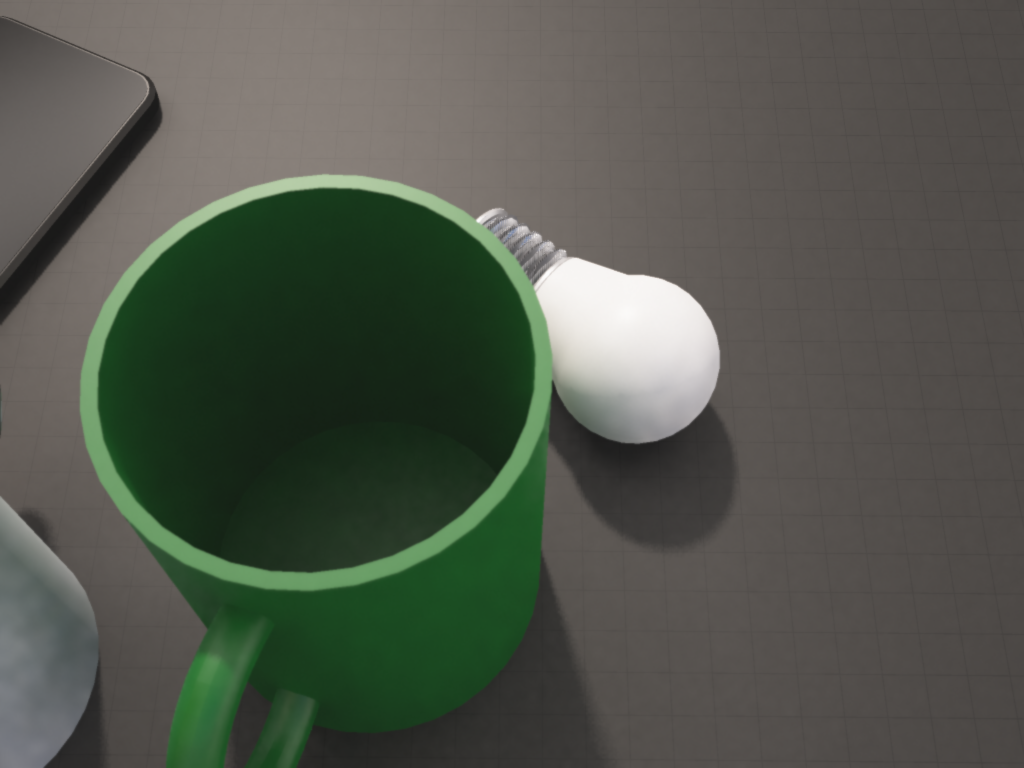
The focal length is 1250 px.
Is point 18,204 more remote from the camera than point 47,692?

Yep.

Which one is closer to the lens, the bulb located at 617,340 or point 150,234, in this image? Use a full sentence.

Of the bulb located at 617,340 and point 150,234, the shallower in depth is the bulb located at 617,340.

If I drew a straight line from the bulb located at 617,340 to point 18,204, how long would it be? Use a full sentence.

The Euclidean distance from the bulb located at 617,340 to point 18,204 measures 0.181 m.

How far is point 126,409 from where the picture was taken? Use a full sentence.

The camera is separated from point 126,409 by 0.236 m.

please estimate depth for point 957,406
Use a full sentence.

The picture puts point 957,406 at a depth of 0.336 m.

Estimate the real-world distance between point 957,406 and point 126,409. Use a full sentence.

The direct distance between point 957,406 and point 126,409 works out to 0.217 m.

